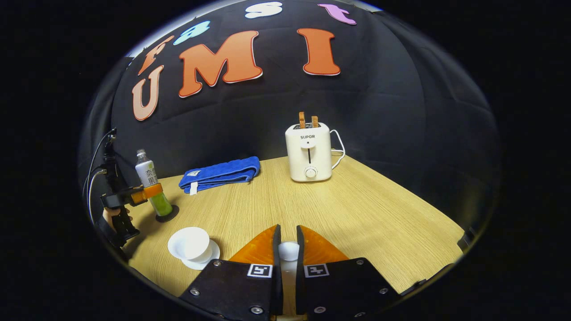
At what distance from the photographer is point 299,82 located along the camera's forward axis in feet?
1.565

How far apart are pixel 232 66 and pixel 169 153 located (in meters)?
0.542

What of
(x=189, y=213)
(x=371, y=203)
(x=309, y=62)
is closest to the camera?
(x=371, y=203)

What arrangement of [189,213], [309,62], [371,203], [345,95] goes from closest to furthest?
[371,203] → [189,213] → [309,62] → [345,95]

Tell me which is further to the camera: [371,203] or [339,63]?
[339,63]

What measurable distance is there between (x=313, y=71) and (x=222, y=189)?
60.6cm

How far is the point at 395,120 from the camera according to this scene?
45.1 cm

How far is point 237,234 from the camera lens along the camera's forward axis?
22.9 centimetres

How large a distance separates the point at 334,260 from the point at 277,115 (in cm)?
55.7

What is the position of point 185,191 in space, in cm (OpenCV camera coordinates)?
(-36.8, 11.5, 42.3)

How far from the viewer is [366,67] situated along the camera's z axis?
430 mm

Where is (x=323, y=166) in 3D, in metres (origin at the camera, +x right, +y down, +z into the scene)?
(0.099, 0.006, 0.373)

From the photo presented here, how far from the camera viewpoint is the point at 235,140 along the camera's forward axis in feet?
1.865

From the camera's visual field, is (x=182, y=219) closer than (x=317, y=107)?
Yes

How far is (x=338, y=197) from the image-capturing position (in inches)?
11.98

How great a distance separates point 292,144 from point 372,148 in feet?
1.440

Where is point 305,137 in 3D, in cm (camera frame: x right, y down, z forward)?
(4.7, -7.7, 34.6)

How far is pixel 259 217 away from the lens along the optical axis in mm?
279

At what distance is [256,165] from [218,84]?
16.08 inches

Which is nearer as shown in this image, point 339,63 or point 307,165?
point 307,165

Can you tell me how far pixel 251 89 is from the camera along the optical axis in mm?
473

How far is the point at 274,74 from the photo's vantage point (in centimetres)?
45.2

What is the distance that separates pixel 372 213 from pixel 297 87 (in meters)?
0.537
